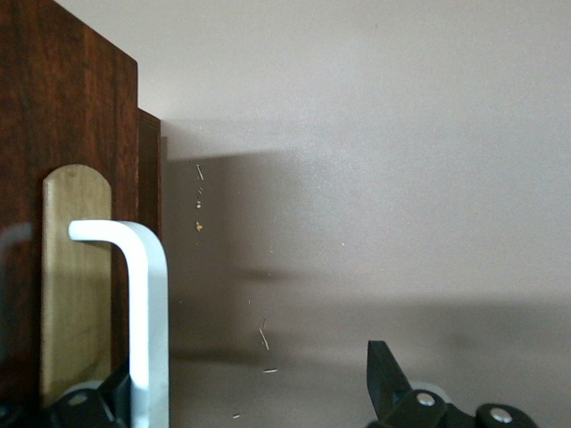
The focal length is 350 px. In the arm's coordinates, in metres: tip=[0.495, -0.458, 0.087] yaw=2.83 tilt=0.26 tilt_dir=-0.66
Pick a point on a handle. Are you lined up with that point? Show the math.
Handle: at (141, 247)
Where the gripper would land: (307, 299)
Error right in the picture ≈ -0.026 m
Error up in the picture ≈ 0.052 m
Picture right, in the arm's axes = (cos(yaw), sin(yaw)) = (cos(2.83), sin(2.83)) = (-0.952, 0.307)
Picture up, in the arm's axes = (-sin(yaw), cos(yaw)) = (-0.307, -0.952)
Move = error right × picture right + error up × picture up = -0.026 × (-0.952, 0.307) + 0.052 × (-0.307, -0.952) = (0.009, -0.057) m
Goal = tip + move = (0.495, -0.458) + (0.009, -0.057) = (0.504, -0.515) m
Distance to move = √(0.009² + (-0.057)²) = 0.058 m
Lined up (within 0.02 m)? 0.058 ≥ 0.02, so no
